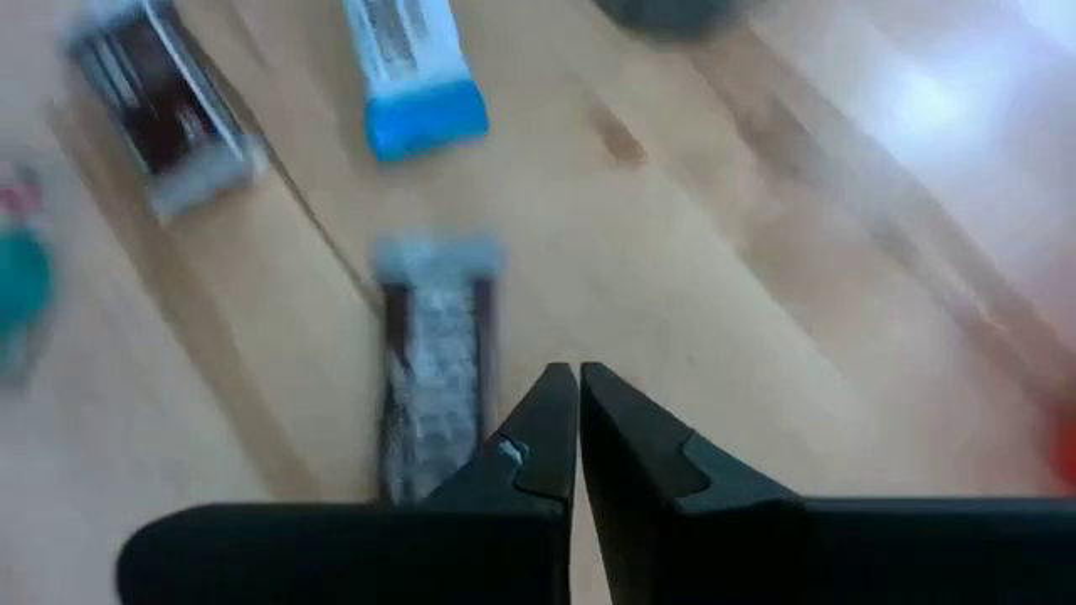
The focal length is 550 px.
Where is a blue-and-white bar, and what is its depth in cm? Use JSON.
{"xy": [409, 68], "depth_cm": 14.6}
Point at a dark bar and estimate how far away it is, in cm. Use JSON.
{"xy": [434, 363], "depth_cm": 13.5}
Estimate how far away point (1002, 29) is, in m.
0.173
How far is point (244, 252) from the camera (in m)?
0.144
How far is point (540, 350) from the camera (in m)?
0.141
